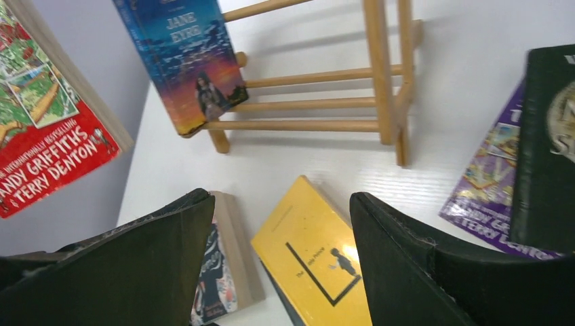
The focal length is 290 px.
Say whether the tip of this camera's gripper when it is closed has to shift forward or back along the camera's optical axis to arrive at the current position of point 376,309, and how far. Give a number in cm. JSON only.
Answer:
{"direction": "back", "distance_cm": 4.2}

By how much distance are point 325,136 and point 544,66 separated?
28.2 cm

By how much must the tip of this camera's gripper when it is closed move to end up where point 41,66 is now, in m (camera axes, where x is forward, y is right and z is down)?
(0.061, -0.175, -0.087)

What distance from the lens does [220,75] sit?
50.5cm

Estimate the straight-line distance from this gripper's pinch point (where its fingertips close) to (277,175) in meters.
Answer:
0.369

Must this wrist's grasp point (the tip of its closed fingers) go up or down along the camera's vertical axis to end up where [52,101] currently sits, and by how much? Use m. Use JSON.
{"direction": "up", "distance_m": 0.064}

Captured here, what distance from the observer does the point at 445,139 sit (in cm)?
38.7

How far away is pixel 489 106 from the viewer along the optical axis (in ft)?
1.205

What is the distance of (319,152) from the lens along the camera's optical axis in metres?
0.484

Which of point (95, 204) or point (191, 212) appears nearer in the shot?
point (191, 212)

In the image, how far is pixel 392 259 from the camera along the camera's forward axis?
92 millimetres

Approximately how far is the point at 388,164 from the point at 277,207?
17.8 centimetres

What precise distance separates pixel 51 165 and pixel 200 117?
26.8 cm

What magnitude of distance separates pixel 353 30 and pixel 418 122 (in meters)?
0.201

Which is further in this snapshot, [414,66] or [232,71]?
[232,71]

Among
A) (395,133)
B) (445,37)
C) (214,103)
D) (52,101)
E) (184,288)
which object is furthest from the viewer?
(214,103)

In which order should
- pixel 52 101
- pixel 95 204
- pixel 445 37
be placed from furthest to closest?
pixel 95 204 > pixel 445 37 > pixel 52 101

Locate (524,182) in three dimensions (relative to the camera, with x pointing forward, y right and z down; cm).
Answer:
(30.4, 25.2, 2.2)

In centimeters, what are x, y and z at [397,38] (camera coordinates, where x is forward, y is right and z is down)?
(44.9, 17.3, -19.0)

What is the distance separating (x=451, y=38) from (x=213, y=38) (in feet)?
1.183

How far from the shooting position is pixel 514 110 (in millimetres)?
336

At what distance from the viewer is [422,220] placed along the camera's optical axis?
382 mm

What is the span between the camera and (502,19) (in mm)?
378

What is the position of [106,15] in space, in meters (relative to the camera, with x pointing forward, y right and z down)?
(0.757, -0.467, -0.382)

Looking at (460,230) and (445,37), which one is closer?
(460,230)

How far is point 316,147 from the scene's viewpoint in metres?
0.489

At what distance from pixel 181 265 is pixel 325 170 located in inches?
14.99
